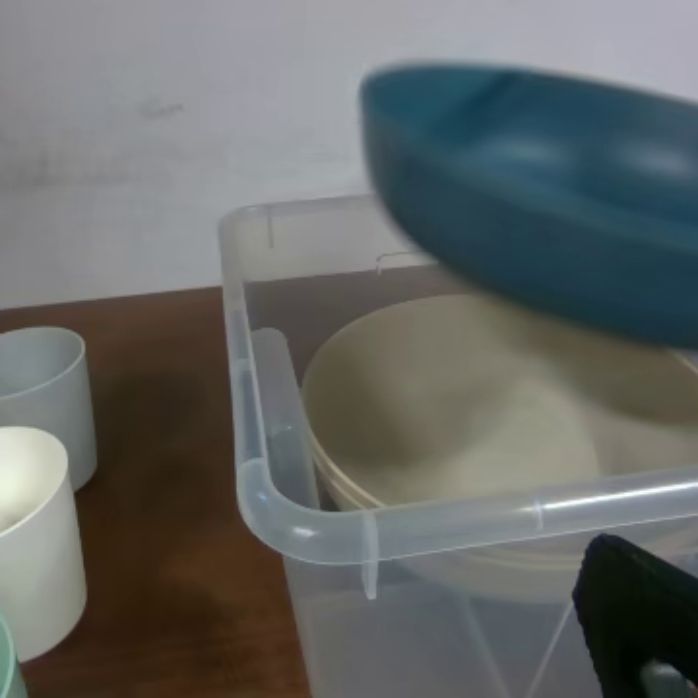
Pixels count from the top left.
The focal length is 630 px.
> Is the blue bowl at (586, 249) right of the gripper or left of it?
Pretty sure it's right.
> How far ahead of your fingertips is the container at (406, 636), counting only the way the gripper faces, in centimetres?
I'd say 6.6 cm.
> Find how much the blue bowl is above or below the end effector axis, per the wrist camera. Measure in centimetres.
2.3 cm up relative to the gripper axis.
> Please state the horizontal and vertical adjustment that aligns the gripper's axis with the container at (406, 636). Measure in centimetres.
Needs 3.8 cm right and 9.4 cm down to point at the container at (406, 636).
> how far do I still have to push forward to be even with the blue bowl
Measure in centimetres.
The blue bowl is 9.2 cm ahead.
